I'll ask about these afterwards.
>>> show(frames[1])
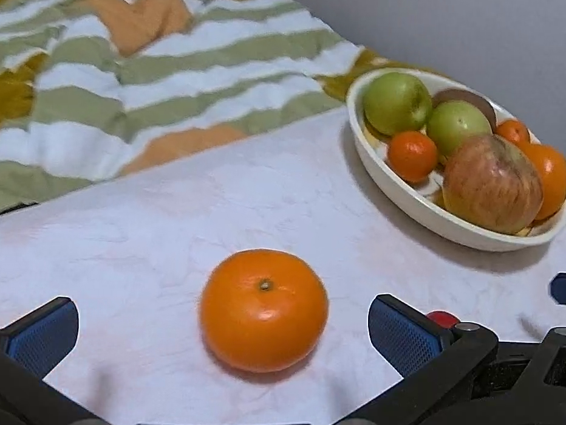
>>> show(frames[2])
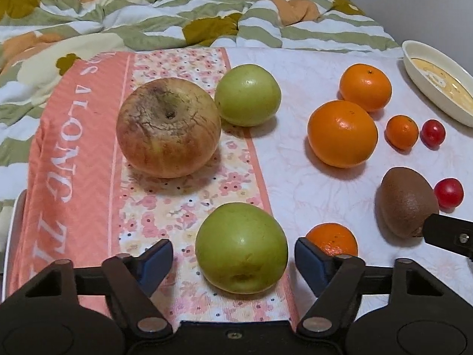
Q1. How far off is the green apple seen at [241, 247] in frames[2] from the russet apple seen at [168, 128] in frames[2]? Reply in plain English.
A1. Roughly 83 millimeters.

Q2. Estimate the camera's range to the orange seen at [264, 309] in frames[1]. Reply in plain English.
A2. Approximately 184 millimeters.

